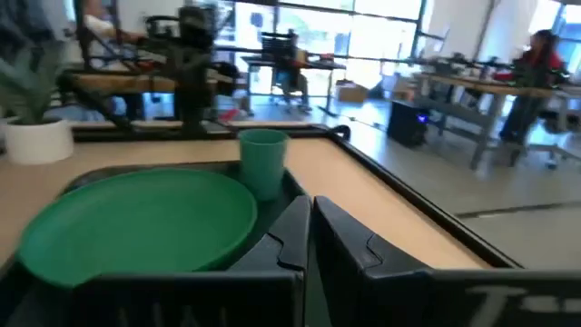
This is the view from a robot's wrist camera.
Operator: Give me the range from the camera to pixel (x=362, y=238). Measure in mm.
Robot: 72 mm
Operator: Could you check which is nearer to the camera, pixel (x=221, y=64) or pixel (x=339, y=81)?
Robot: Pixel (x=221, y=64)
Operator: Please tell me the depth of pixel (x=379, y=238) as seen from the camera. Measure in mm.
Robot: 73 mm
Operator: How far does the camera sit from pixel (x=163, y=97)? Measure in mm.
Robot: 1721 mm
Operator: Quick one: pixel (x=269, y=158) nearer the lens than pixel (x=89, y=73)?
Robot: Yes
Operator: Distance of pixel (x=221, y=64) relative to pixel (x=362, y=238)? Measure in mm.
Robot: 547 mm
